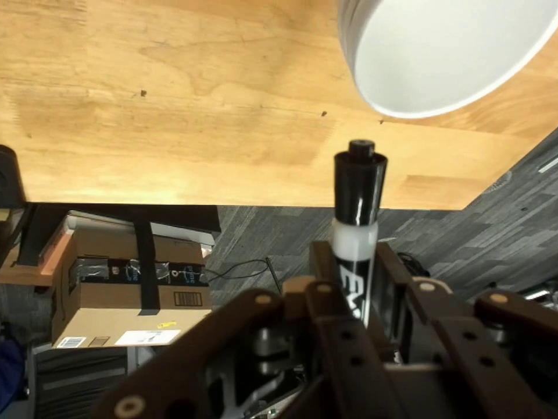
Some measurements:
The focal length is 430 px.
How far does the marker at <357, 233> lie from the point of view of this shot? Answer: It's about 15 cm away.
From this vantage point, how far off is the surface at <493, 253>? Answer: Close to 341 cm.
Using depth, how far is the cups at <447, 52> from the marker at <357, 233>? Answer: I'd say 11 cm.
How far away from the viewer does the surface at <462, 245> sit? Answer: The camera is 310 cm from the surface at <462, 245>.
